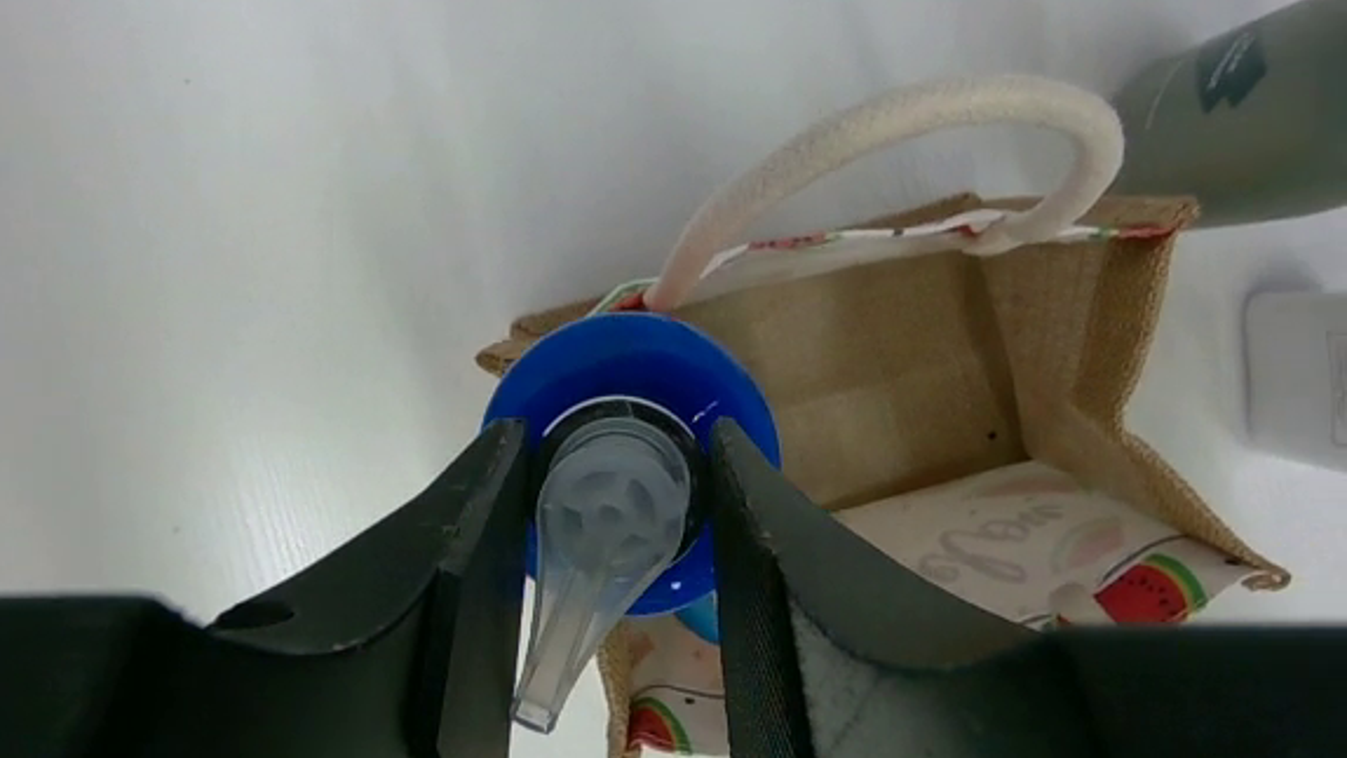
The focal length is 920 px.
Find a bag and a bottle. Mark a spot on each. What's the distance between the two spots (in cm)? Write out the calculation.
Bag: pixel (958, 339), depth ≈ 41.6 cm
Bottle: pixel (1235, 123), depth ≈ 32.2 cm
Difference across the image ≈ 10.1 cm
Depth difference = 41.6 - 32.2 = 9.4 cm
Total distance = √(difference across the image² + depth difference²) = √(10.1² + 9.4²) = 13.8 cm
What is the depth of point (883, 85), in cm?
41.4
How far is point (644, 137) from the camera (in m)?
0.415
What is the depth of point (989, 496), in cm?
37.1
